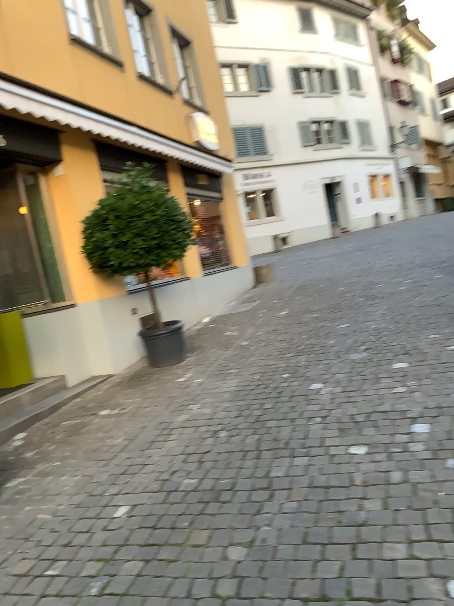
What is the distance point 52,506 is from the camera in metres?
2.97

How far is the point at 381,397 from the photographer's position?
3.57 metres

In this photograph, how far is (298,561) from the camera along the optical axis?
6.78ft

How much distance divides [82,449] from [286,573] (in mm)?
2161

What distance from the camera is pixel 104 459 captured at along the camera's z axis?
350 cm

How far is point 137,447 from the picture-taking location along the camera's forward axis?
360 cm

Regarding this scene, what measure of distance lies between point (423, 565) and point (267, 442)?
1421mm

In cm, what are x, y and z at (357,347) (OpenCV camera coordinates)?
(128, 50, 492)

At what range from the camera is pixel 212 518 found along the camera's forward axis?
2.49 metres

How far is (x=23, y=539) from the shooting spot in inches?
105

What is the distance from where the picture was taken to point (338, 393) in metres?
3.85

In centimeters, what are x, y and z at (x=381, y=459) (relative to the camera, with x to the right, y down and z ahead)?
(83, 87, 272)

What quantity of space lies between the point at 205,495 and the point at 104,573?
67 centimetres

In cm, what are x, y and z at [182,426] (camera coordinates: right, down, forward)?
(-33, 99, 384)

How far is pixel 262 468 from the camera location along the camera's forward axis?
114 inches
